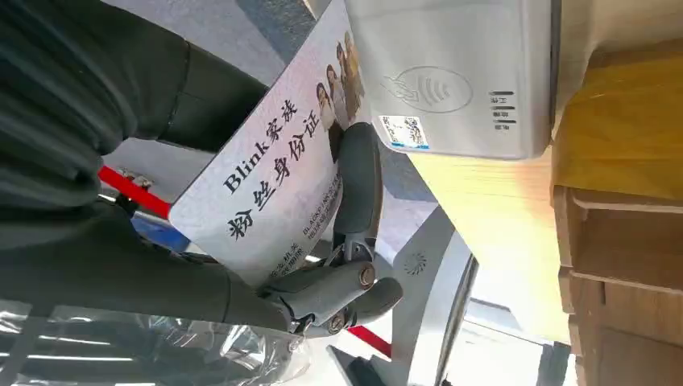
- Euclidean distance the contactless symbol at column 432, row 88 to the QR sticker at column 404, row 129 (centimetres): 3.5
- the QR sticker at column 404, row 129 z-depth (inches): 7.2
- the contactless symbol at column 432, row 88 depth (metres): 0.151
